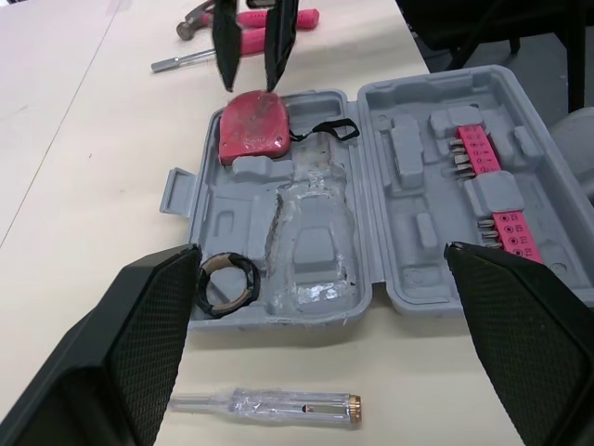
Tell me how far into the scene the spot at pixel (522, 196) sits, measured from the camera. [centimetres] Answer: Roughly 23 centimetres from the viewpoint.
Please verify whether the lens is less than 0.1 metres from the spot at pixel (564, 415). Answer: yes
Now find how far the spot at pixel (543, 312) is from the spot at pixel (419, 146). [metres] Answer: approx 0.21 metres
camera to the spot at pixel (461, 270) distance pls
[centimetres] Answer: 9 centimetres or so.
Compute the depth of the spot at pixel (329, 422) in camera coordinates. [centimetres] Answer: Estimated at 19 centimetres.
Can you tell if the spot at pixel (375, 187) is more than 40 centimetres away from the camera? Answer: no
